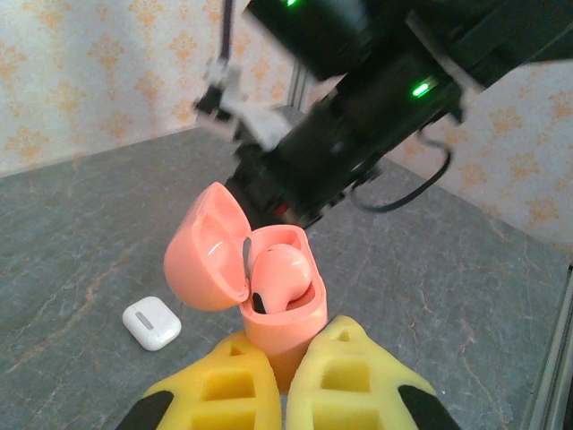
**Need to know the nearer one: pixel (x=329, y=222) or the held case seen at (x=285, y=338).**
held case seen at (x=285, y=338)

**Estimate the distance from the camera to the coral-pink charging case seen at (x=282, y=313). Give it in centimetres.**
7.9

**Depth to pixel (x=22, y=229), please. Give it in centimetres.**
45.2

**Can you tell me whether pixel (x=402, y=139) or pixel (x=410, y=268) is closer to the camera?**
pixel (x=402, y=139)

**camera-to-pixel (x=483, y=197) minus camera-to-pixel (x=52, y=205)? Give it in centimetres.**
24.4

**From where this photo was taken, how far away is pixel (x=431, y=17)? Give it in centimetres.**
17.5

